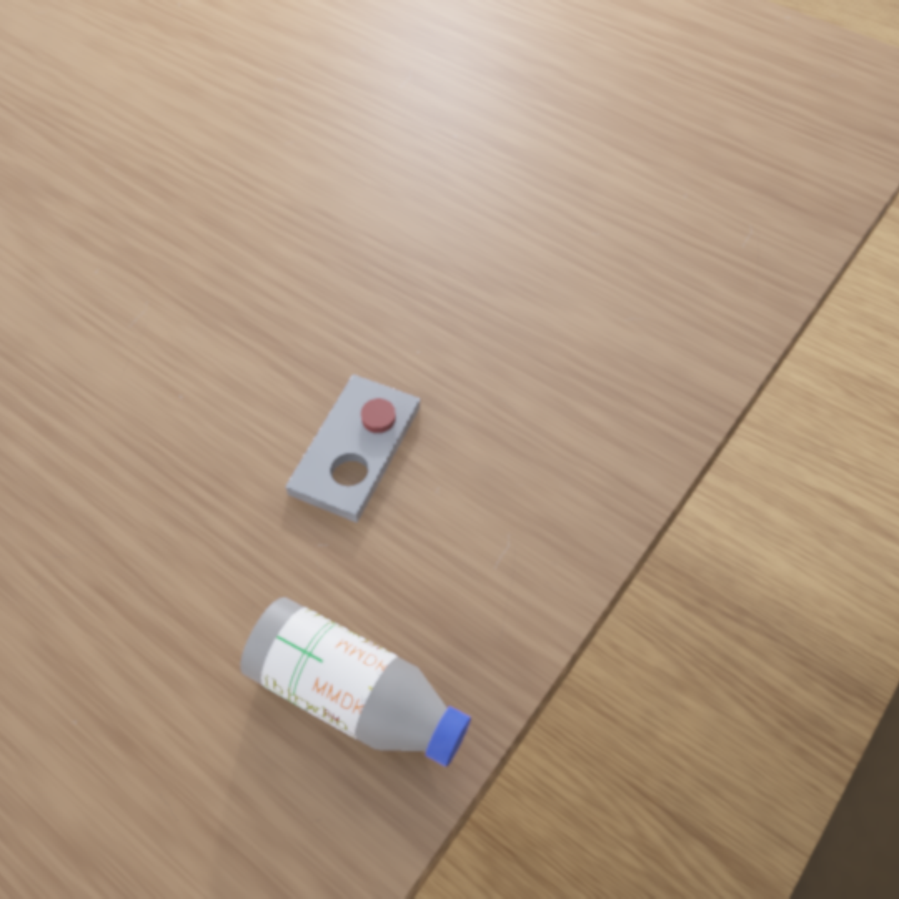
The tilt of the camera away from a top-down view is 31 degrees.
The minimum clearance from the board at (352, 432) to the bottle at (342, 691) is 0.08 metres.
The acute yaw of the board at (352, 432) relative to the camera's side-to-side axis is 66 degrees.
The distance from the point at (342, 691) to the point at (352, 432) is 0.20 metres.
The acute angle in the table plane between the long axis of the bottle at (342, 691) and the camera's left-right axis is 28 degrees.
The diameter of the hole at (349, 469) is 0.03 metres.
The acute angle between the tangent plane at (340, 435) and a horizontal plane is 0 degrees.
